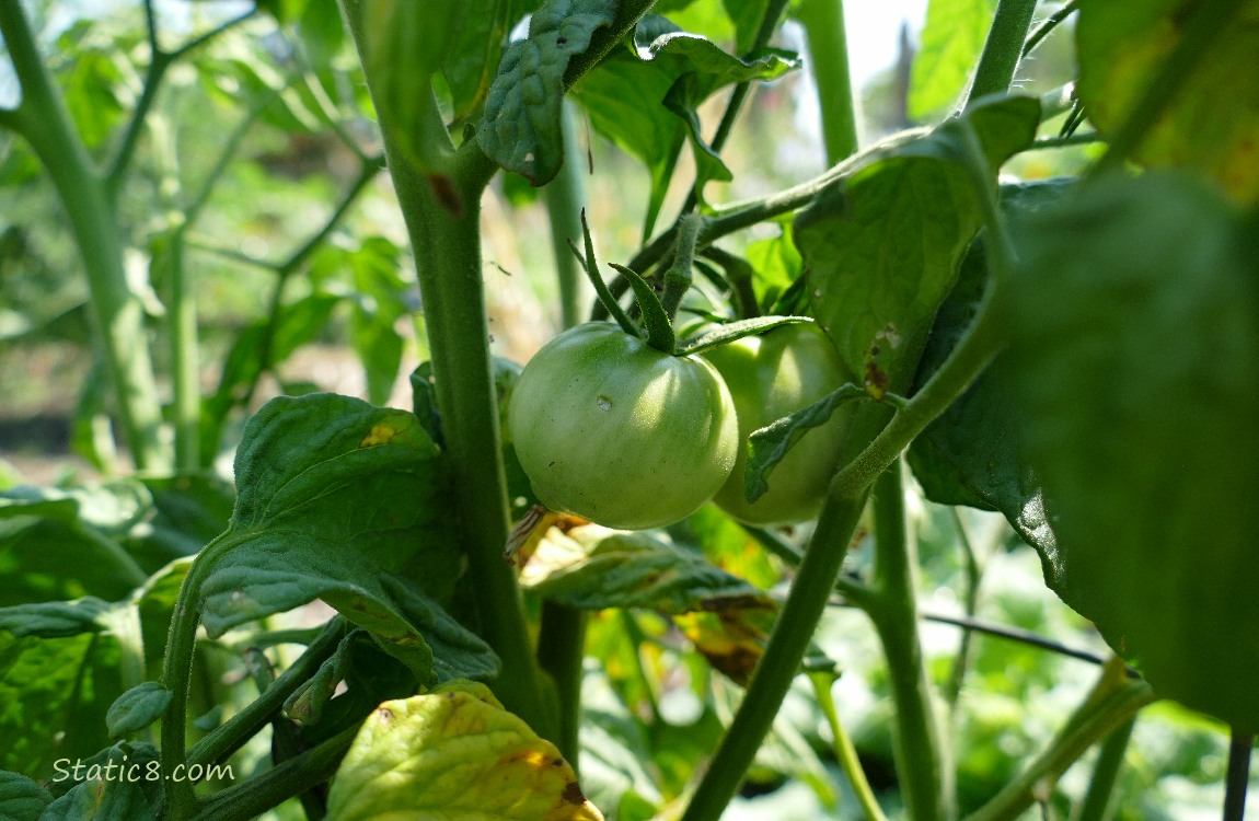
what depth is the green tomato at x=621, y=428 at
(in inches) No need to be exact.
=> 12 inches
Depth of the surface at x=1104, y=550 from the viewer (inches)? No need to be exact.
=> 7 inches
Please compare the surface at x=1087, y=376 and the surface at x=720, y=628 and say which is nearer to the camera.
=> the surface at x=1087, y=376
